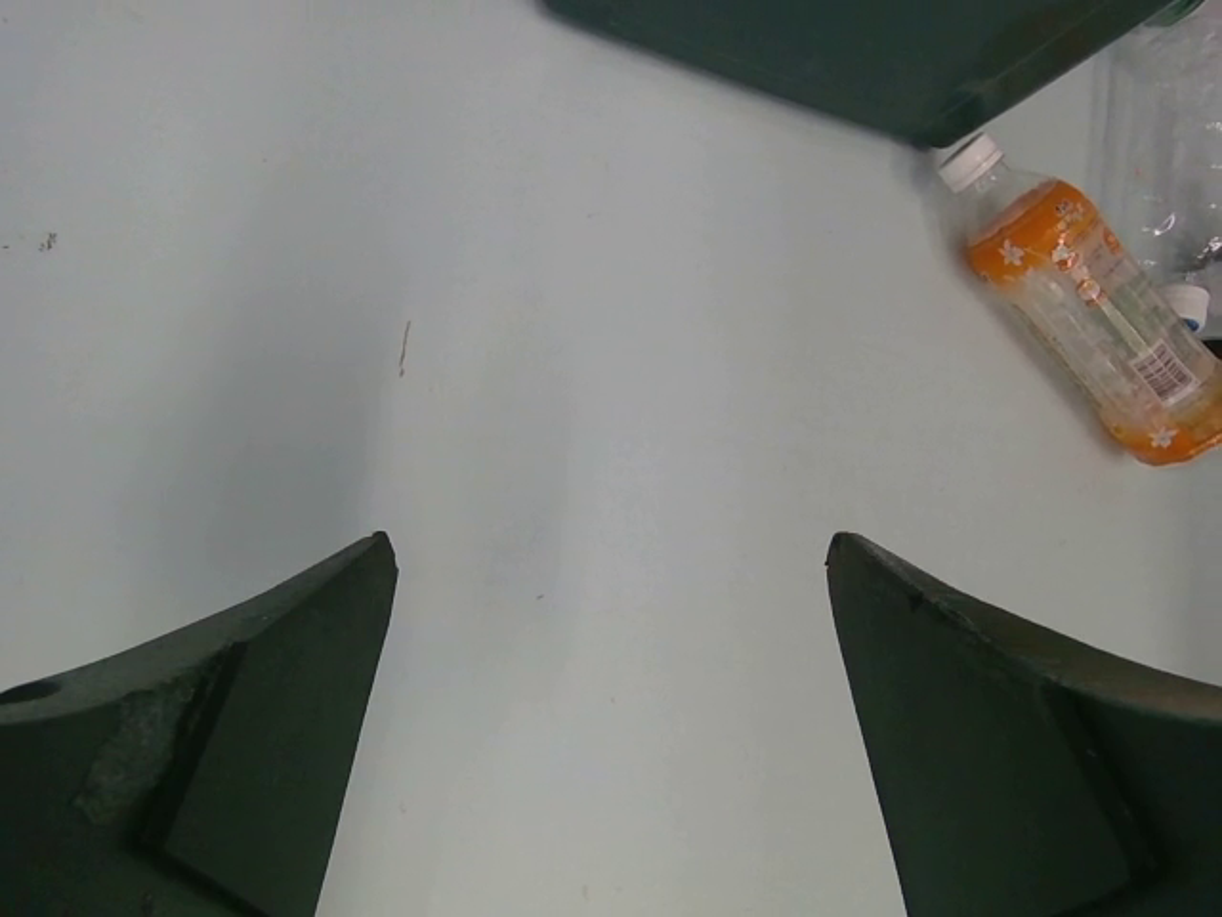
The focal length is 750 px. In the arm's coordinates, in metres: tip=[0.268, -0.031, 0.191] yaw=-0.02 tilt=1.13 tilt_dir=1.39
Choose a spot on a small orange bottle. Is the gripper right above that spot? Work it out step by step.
Small orange bottle: pixel (1037, 239)
Going straight down, the gripper lands at: (479, 594)
Error right in the picture ≈ 0.282 m
Error up in the picture ≈ 0.187 m
Picture right, in the arm's axes = (cos(yaw), sin(yaw)) = (cos(-0.02), sin(-0.02)) = (1.000, -0.020)
Picture up, in the arm's axes = (-sin(yaw), cos(yaw)) = (0.020, 1.000)
Move = error right × picture right + error up × picture up = 0.282 × (1.000, -0.020) + 0.187 × (0.020, 1.000) = (0.286, 0.181) m
New position = tip + move = (0.268, -0.031) + (0.286, 0.181) = (0.554, 0.150) m
Distance to move = √(0.286² + 0.181²) = 0.338 m
Lined up (within 0.02 m)? 0.338 ≥ 0.02, so no
